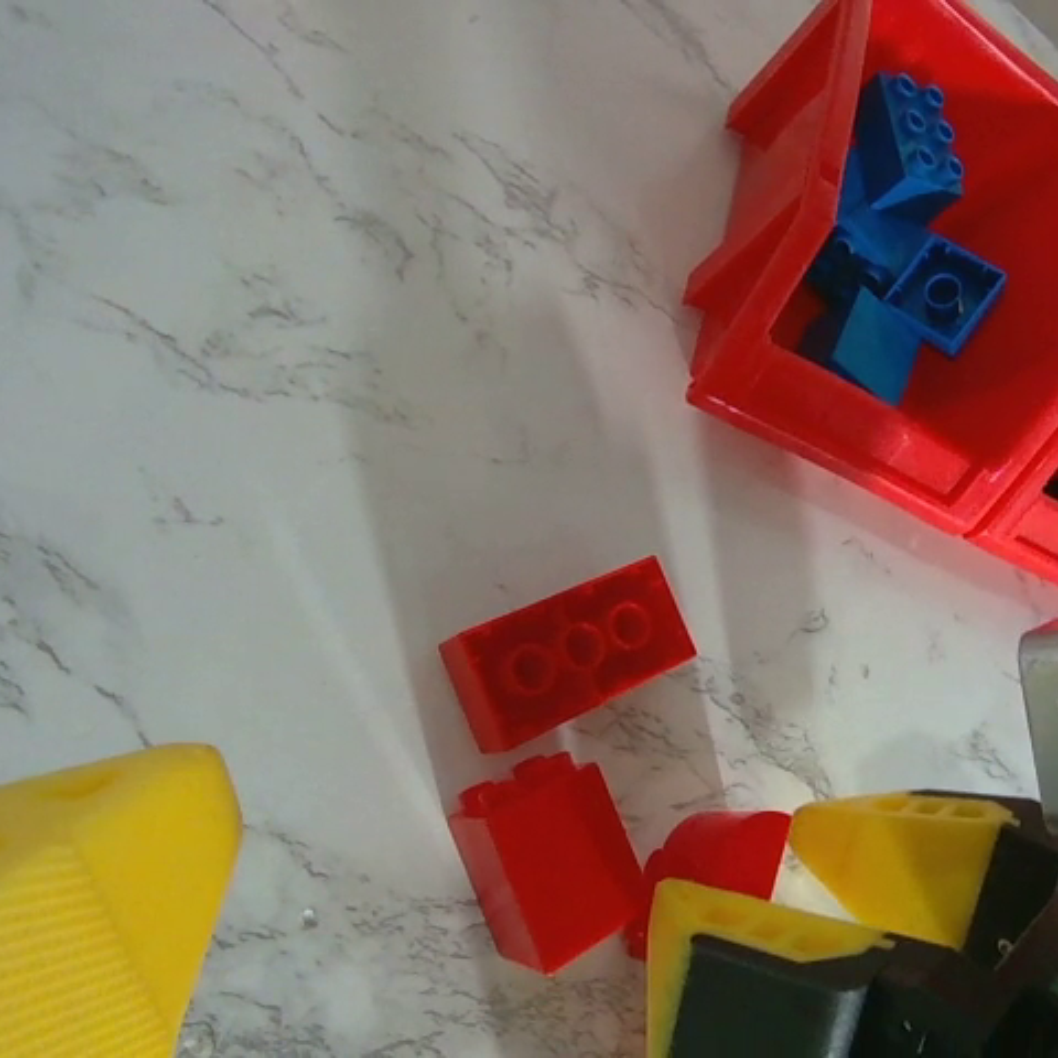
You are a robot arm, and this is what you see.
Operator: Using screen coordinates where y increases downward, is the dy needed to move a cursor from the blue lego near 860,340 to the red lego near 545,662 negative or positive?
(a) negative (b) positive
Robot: b
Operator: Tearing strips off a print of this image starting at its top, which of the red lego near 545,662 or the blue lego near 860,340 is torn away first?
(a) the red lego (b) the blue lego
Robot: b
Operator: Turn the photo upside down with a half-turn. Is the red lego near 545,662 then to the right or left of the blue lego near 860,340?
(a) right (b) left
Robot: a
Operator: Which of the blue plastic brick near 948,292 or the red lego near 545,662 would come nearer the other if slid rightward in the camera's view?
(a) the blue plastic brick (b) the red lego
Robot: b
